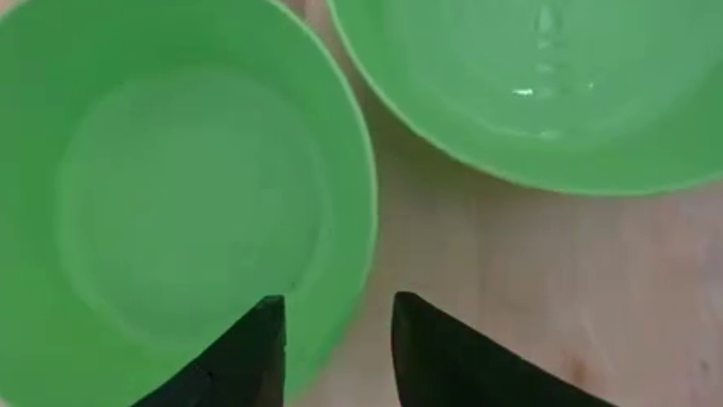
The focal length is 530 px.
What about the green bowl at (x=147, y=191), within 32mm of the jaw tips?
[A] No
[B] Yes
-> A
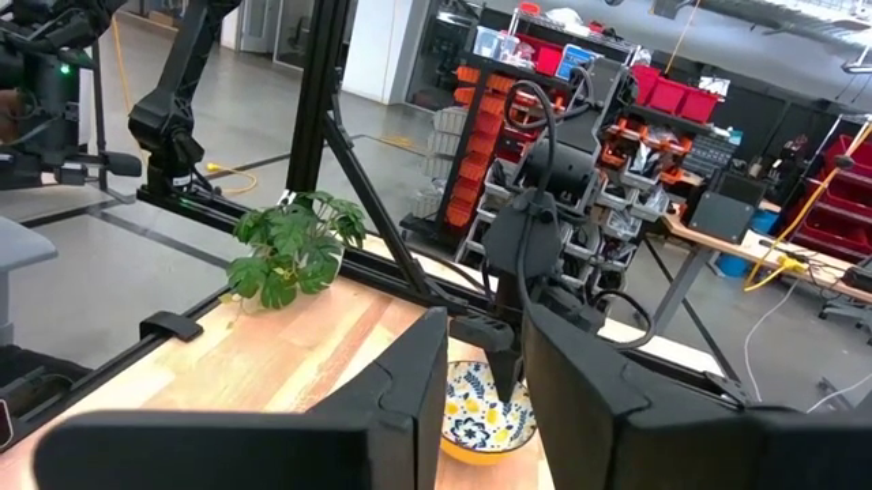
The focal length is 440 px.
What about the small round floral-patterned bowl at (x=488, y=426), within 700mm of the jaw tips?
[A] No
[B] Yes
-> B
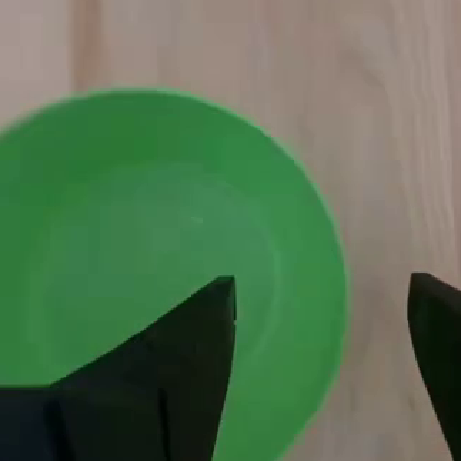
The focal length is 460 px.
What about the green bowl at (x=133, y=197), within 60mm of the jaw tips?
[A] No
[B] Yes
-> A
